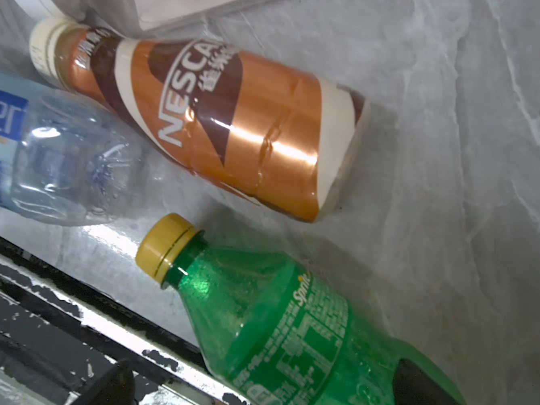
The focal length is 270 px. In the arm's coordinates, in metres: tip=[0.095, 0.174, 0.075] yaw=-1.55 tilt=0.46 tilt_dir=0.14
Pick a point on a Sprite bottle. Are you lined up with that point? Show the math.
Sprite bottle: pixel (276, 344)
Where the gripper would land: (259, 363)
Offset right in the picture ≈ 0.007 m
Offset up in the picture ≈ 0.007 m
Picture right, in the arm's axes = (cos(yaw), sin(yaw)) = (cos(-1.55), sin(-1.55)) = (0.021, -1.000)
Picture up, in the arm's axes = (-sin(yaw), cos(yaw)) = (1.000, 0.021)
Move = offset right × picture right + offset up × picture up = 0.007 × (0.021, -1.000) + 0.007 × (1.000, 0.021) = (0.007, -0.007) m
Goal = tip + move = (0.095, 0.174) + (0.007, -0.007) = (0.102, 0.167) m
Distance to move = √(0.007² + (-0.007)²) = 0.010 m
Lined up (within 0.02 m)? 0.010 < 0.02, so yes
